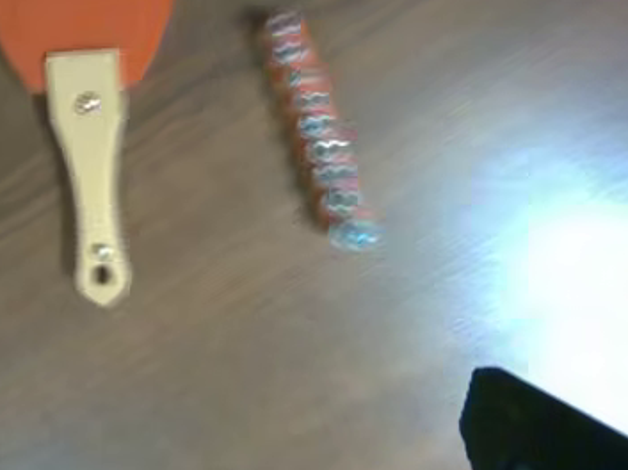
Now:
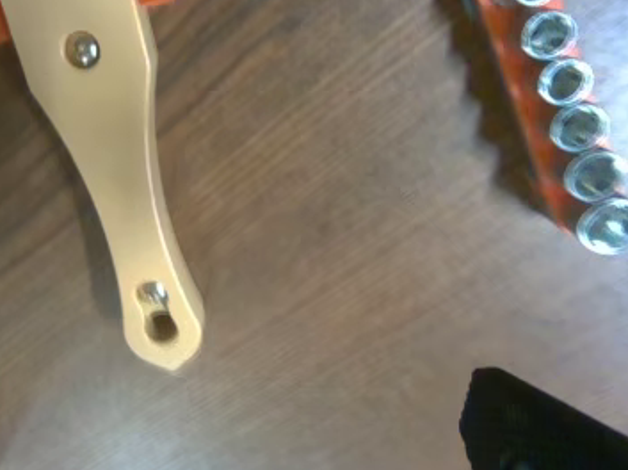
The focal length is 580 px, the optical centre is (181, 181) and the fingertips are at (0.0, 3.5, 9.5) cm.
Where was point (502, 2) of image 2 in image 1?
[294, 109]
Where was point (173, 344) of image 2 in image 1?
[107, 285]
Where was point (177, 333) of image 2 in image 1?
[110, 278]
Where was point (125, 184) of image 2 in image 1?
[97, 183]
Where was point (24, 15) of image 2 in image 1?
[58, 80]
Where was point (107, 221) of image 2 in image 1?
[81, 203]
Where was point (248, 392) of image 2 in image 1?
[149, 339]
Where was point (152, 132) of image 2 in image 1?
[117, 155]
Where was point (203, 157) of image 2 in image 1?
[141, 175]
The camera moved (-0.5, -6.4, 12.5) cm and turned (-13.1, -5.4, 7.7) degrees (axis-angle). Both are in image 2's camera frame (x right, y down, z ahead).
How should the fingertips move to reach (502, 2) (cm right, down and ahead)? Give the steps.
In image 1: (294, 109)
Lens distortion: small
With the camera's turn undone = (294, 109) rotated by (13.1, 5.4, -7.7) degrees = (340, -55)
Disparity in x = 340 - 502 = -162 px
Pixels from centre = 340 - 181 = 159 px
Depth = (focal length · move right - pixels from centre · move ahead) / disparity = (580 · (-0.5) - 159 · 12.5) / (-162) = (-290 - 1987.5) / (-162) = -2277.5 / (-162) = 14.1 cm
Right of the camera = (x - centre x) · depth / focal length = (502 - 181) · 14.1 / 580 = 7.8 cm
Down from the camera = (y - centre y) · depth / focal length = (2 - 181) · 14.1 / 580 = -4.4 cm
Offset = (right, down, depth) - fingertips = (7.8, -4.4, 14.1) - (0.0, 3.5, 9.5) = (7.8, -7.9, 4.6) cm
Between the fingers? no
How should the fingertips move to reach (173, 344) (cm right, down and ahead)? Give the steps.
In image 1: (107, 285)
Lens distortion: small
With the camera's turn undone = (107, 285) rotated by (13.1, 5.4, -7.7) degrees = (168, 156)
Disparity in y = 156 - 344 = -188 px
Pixels from centre = 156 - 181 = -25 px
Depth = (focal length · move down - pixels from centre · move ahead) / disparity = (580 · (-6.4) - (-25) · 12.5) / (-188) = (-3712 - (-312.5)) / (-188) = -3399.5 / (-188) = 18.1 cm
Right of the camera = (x - centre x) · depth / focal length = (173 - 181) · 18.1 / 580 = -0.2 cm
Down from the camera = (y - centre y) · depth / focal length = (344 - 181) · 18.1 / 580 = 5.1 cm
Offset = (right, down, depth) - fingertips = (-0.2, 5.1, 18.1) - (0.0, 3.5, 9.5) = (-0.2, 1.6, 8.6) cm
Between the fingers? no
